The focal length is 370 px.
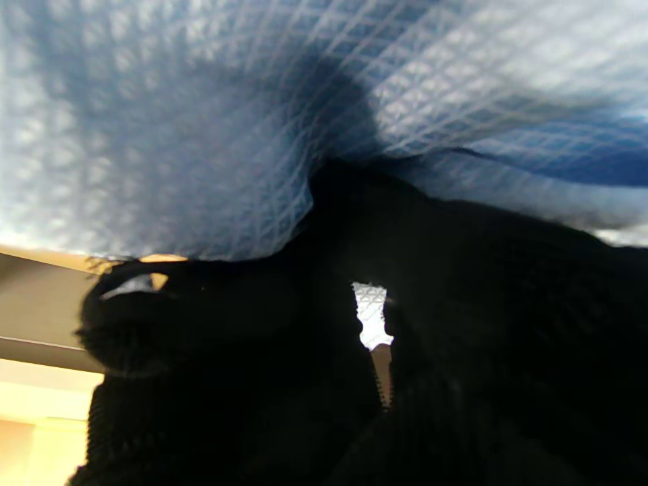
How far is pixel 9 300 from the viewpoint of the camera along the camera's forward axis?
0.50 meters

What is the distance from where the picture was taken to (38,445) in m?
0.45

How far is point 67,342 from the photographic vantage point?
0.52 meters

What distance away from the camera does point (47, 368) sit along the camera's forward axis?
0.50 metres

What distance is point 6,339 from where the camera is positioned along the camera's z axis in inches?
19.48

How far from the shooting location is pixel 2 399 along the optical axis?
46.9cm

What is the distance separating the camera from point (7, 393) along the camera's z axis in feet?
1.56

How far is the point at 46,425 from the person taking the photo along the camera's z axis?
0.47 meters
